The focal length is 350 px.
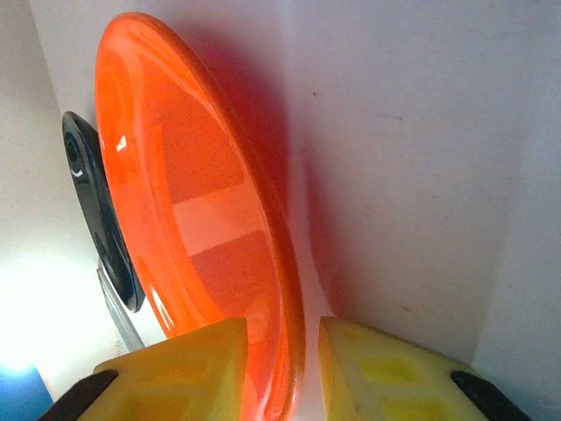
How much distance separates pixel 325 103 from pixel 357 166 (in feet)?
0.05

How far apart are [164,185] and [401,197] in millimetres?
120

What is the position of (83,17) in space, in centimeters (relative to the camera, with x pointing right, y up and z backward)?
(-11.1, 11.0, -19.4)

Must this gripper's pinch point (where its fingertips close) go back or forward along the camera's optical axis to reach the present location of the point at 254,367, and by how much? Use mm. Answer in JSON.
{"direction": "forward", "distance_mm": 25}

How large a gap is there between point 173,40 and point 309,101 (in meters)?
0.04

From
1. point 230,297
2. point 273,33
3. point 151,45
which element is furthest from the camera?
point 230,297

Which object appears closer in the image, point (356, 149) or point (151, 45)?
point (356, 149)

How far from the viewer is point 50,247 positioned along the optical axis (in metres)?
0.49

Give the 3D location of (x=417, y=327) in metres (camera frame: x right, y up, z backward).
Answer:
(0.028, -0.023, -0.068)

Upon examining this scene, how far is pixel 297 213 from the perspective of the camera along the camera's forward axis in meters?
0.09

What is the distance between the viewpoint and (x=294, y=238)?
0.09 meters

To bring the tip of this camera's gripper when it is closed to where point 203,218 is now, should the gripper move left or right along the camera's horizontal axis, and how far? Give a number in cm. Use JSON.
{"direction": "left", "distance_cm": 3.1}

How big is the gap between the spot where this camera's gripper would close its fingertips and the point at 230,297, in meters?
0.04

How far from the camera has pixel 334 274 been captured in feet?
0.28

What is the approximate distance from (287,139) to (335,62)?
2.3 cm

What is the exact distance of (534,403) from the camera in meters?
0.05

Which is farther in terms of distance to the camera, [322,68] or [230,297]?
[230,297]

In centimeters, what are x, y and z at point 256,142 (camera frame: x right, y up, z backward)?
(-0.6, 1.9, -9.4)

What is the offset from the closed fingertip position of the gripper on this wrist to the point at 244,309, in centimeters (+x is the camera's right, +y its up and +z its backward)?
(-1.4, -0.2, -3.2)

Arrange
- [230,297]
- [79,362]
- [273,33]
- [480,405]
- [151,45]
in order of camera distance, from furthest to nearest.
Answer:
[79,362]
[230,297]
[151,45]
[273,33]
[480,405]

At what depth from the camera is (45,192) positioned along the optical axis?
45.6 centimetres

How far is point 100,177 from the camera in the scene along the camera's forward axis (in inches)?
7.98

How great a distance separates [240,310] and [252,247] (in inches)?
1.27

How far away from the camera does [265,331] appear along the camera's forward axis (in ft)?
0.37

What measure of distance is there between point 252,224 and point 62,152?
449mm

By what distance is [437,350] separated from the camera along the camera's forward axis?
6.6 centimetres
